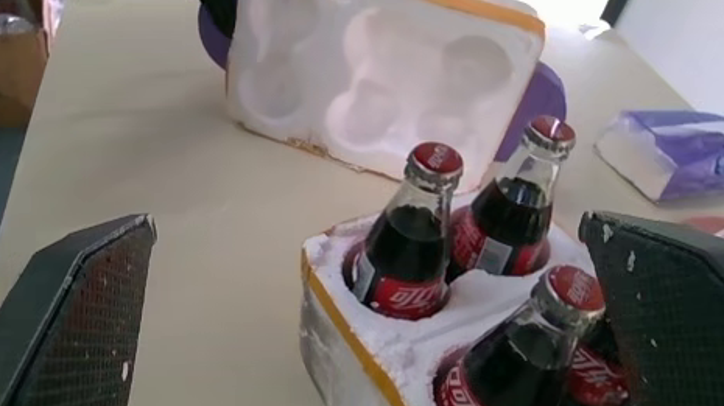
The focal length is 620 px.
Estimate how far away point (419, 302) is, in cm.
34.3
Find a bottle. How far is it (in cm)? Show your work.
Pixel: (500, 232)
Endpoints: (492, 273), (524, 130)
Size in the image = √((524 − 492)² + (273 − 130)²) = 147 px
Real size ≈ 9.1 cm
Distance from the camera = focal length × real size ÷ size in the image = 620 × 9.1 ÷ 147 = 38.4 cm
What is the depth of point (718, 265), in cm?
7.2
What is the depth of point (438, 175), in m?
0.308
